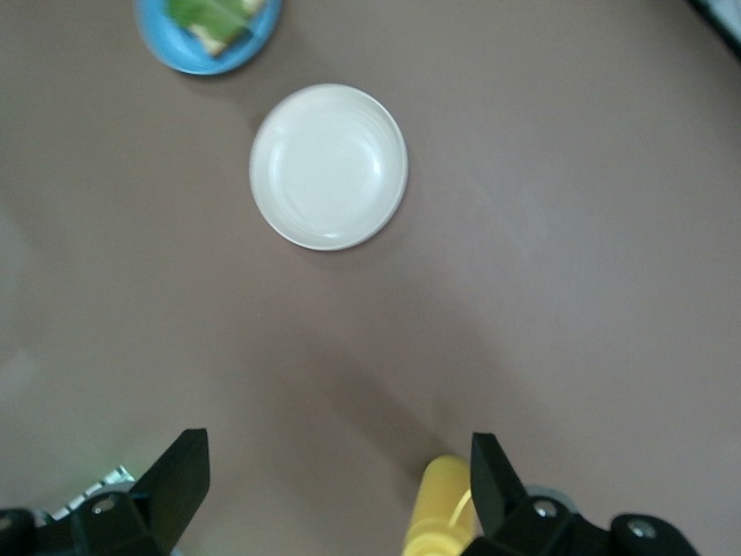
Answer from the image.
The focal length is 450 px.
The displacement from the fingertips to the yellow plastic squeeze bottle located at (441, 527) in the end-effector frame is 2.9 inches right, 7.5 inches down and 8.5 inches forward.
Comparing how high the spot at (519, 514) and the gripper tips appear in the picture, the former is lower.
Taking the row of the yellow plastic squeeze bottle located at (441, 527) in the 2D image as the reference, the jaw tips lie above it.
